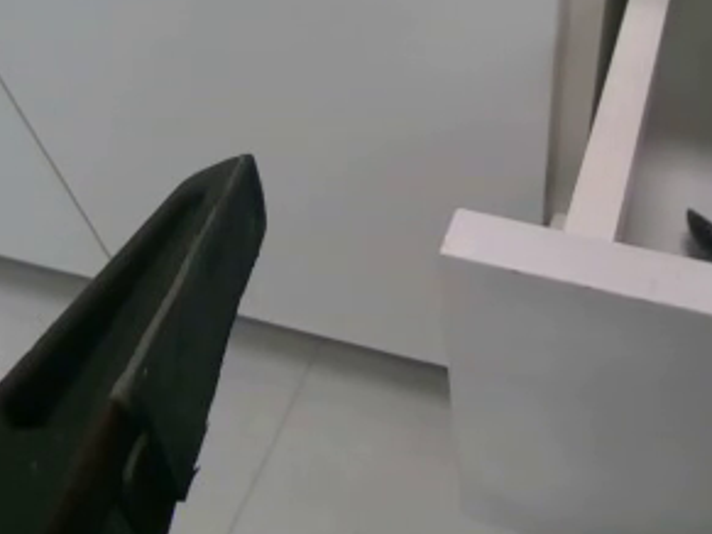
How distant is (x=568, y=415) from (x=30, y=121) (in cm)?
49.8

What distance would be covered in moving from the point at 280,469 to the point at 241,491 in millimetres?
39

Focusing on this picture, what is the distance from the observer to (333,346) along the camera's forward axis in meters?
0.85

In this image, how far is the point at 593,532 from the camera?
346mm

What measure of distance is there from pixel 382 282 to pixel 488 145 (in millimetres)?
190

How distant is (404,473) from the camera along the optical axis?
0.77 meters

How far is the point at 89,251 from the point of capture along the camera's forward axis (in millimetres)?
762

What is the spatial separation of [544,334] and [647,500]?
0.12 meters

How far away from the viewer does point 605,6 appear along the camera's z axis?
1.181 ft

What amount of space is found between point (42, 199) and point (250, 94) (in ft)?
0.95

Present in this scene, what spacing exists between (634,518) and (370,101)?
27.4 cm

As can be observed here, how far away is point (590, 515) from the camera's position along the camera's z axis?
1.086 feet

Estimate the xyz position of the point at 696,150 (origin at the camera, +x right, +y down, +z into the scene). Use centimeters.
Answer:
(21.2, -7.2, 46.9)

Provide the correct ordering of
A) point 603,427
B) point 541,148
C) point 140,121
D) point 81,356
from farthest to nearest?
point 140,121
point 541,148
point 603,427
point 81,356

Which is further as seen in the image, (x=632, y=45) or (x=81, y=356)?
(x=632, y=45)

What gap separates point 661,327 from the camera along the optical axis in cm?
20.7

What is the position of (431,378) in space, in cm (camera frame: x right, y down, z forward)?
(7.9, 11.2, 81.5)

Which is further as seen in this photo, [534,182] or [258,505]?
[258,505]

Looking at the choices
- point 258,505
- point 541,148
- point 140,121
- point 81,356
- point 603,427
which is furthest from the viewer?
point 258,505

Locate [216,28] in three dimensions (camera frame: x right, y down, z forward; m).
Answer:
(-0.079, -0.138, 0.473)

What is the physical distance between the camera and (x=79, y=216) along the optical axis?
0.72 m

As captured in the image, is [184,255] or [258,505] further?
[258,505]

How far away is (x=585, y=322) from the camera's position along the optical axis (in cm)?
21.7
